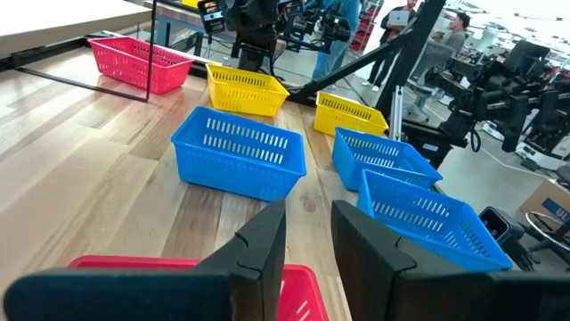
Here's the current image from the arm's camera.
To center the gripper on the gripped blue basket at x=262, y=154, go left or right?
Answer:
Confirmed: left.
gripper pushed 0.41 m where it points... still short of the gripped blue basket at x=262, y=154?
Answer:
No
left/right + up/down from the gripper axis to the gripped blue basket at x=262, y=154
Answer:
Go 0.049 m to the left and 0.080 m down.
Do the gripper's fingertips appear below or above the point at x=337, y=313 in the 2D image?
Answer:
The gripper's fingertips appear above the point at x=337, y=313 in the 2D image.
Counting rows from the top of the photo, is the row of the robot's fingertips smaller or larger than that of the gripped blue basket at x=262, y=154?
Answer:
The row number is larger for the robot's fingertips.
